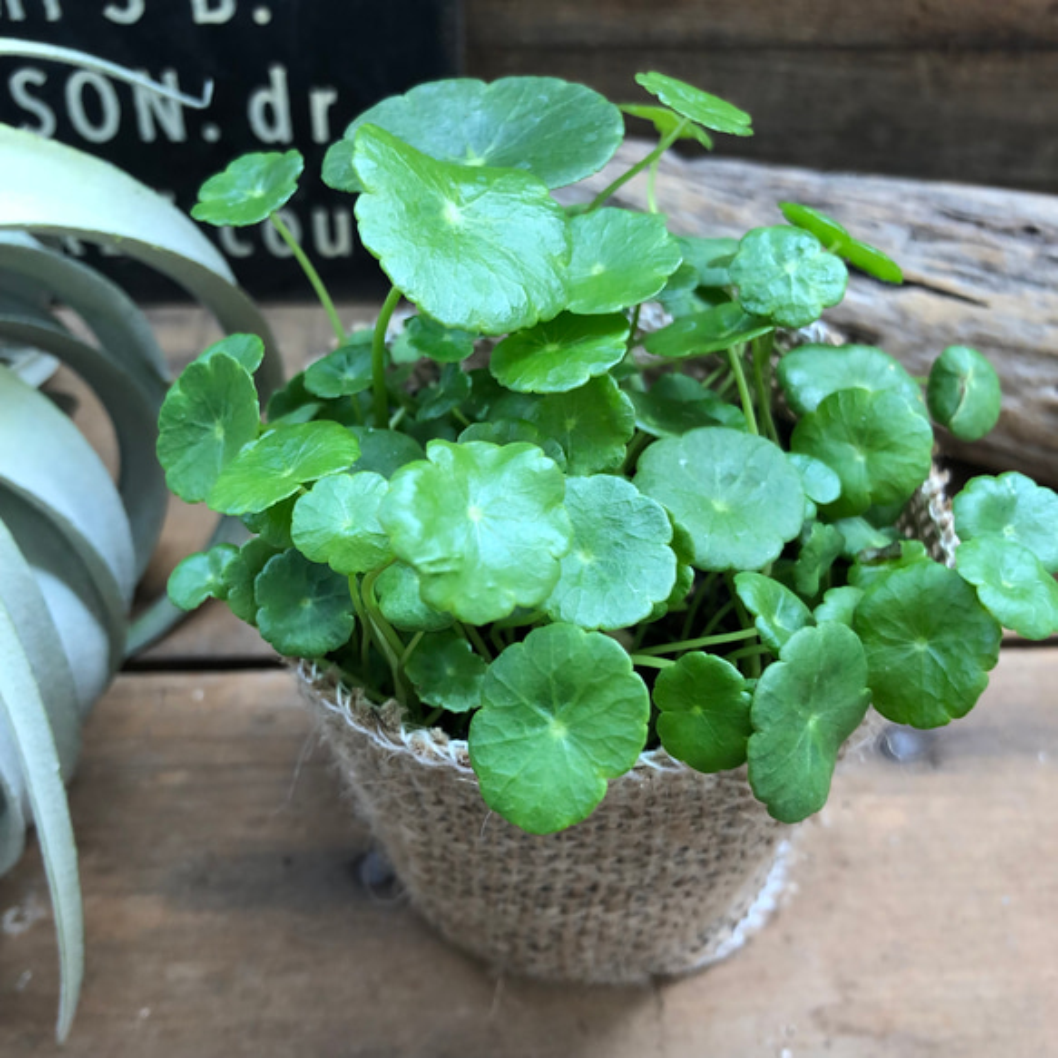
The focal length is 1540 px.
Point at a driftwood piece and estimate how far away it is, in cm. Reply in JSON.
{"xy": [940, 264], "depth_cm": 39.4}
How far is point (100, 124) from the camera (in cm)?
43.0
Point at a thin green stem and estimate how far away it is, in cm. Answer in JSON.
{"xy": [382, 360], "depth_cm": 27.6}
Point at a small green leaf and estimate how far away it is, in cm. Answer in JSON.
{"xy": [461, 236], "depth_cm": 24.5}
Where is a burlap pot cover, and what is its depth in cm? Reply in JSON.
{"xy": [583, 871], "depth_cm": 29.3}
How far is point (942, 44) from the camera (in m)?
0.475
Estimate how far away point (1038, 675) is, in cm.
38.8
